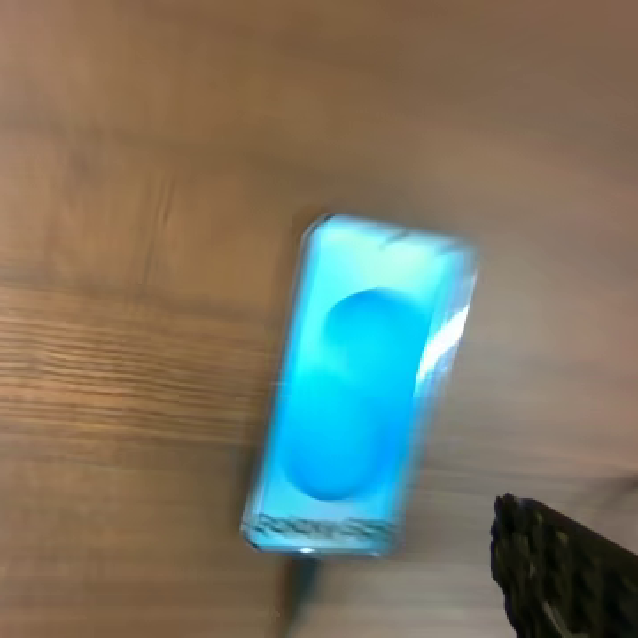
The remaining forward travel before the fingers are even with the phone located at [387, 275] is 14.9 centimetres.
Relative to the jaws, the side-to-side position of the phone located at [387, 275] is 6.2 centimetres to the right.
